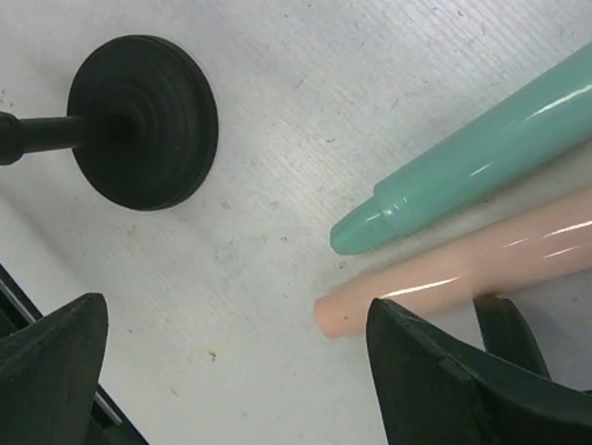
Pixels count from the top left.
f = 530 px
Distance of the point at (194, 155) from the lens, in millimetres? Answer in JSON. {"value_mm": 312}
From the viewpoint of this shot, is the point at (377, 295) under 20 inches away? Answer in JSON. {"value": true}
